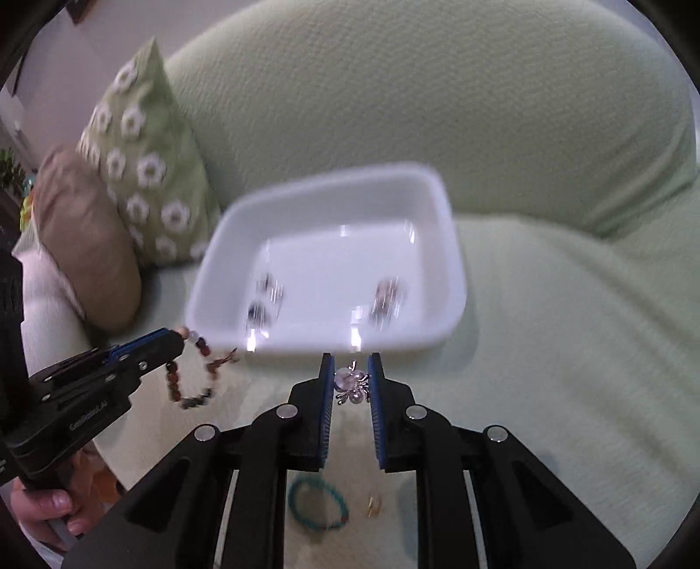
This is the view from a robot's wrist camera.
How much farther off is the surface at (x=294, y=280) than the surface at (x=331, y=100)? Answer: about 3 inches
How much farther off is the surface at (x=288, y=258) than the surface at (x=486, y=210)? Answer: about 2 inches
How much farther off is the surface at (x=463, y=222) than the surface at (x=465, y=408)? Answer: about 4 inches
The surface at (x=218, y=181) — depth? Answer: about 15 inches
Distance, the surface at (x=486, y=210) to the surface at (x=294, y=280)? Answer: about 11 inches
